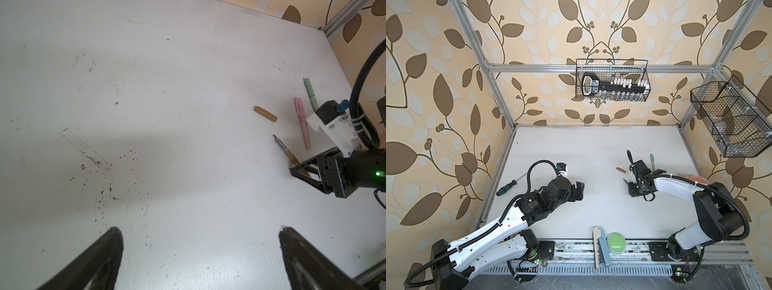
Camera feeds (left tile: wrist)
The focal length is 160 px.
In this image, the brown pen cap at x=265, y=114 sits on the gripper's right.
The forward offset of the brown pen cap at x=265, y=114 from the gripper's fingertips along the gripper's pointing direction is 0.30m.
